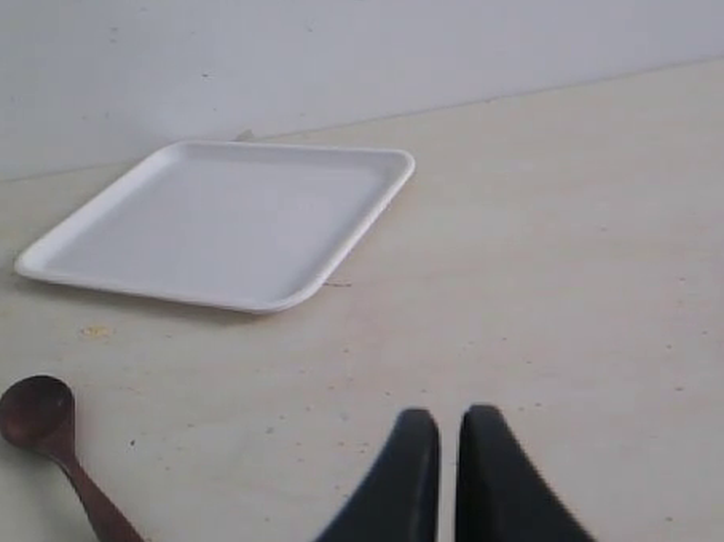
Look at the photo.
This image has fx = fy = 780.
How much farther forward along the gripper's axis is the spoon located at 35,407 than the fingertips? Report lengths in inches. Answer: 11.0 inches.
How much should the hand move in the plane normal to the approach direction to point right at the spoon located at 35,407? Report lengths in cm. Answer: 22.5 centimetres left, 15.9 centimetres down.
